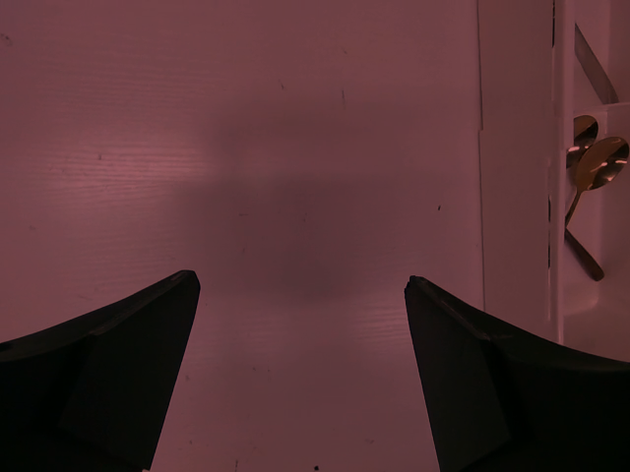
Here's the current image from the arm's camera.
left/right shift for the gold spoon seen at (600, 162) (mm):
right: 230
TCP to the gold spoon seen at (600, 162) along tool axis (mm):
159
